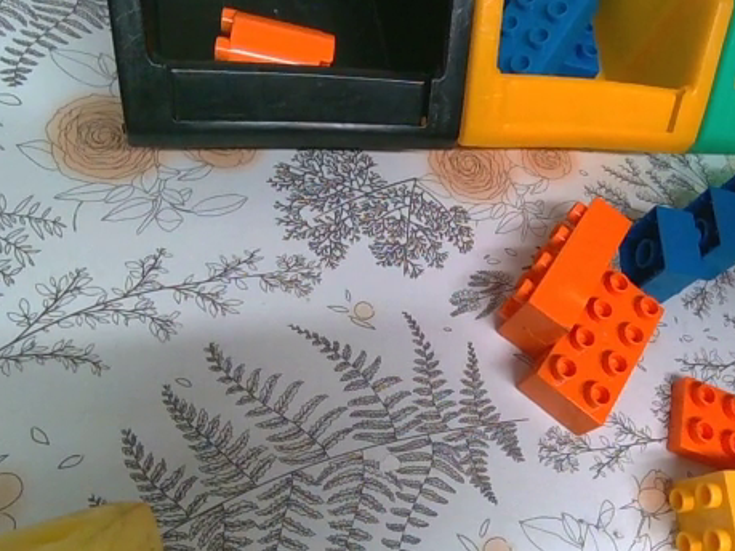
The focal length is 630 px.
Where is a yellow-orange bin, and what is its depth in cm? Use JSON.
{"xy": [666, 0], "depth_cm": 29.0}
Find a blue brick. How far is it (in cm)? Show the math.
Position in the image: (660, 257)
Opposite edges: (635, 222), (694, 281)
Span in the image = √((694 - 635)² + (281 - 222)²) = 83 px
Actual span ≈ 3.7 cm
Depth = focal length · actual span / span in the image = 630 · 3.7 / 83 = 28.1 cm
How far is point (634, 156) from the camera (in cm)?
32.3
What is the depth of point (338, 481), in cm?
21.0
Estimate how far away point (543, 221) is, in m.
0.286
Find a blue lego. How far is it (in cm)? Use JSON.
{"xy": [582, 64], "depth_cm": 30.2}
